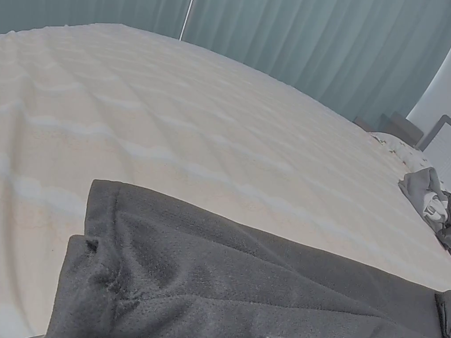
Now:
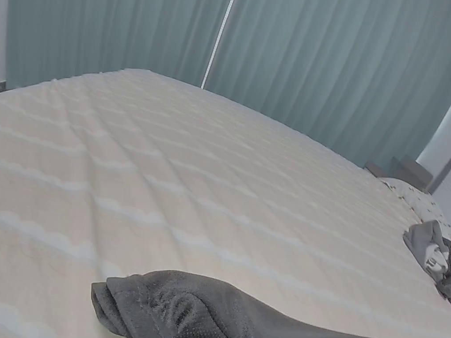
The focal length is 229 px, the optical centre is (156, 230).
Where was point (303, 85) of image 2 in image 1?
[287, 38]
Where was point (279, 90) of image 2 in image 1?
[261, 43]
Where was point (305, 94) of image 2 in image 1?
[289, 47]
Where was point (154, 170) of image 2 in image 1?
[107, 91]
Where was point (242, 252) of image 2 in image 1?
[216, 168]
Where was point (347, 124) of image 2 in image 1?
[335, 78]
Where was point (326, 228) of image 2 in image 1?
[319, 160]
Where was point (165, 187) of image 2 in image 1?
[118, 104]
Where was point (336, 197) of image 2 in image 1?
[327, 137]
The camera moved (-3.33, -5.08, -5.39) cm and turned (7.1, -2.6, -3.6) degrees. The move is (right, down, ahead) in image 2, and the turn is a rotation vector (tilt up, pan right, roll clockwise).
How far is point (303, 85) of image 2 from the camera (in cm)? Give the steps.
Same point in image 1: (287, 38)
Lens distortion: too large to triangulate
Depth ≈ 113.3 cm
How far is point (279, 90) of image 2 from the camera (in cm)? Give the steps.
Same point in image 1: (261, 43)
Lens distortion: too large to triangulate
Depth ≈ 120.8 cm
